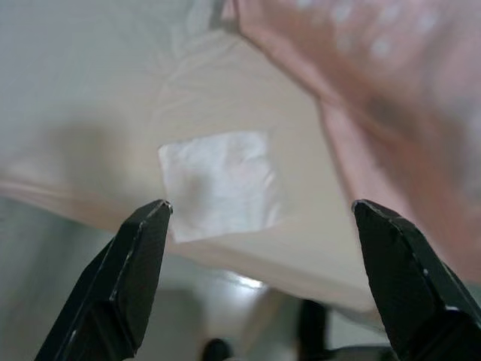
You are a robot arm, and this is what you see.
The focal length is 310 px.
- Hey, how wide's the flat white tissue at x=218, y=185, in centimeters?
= 9.8
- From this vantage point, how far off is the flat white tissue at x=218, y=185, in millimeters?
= 277
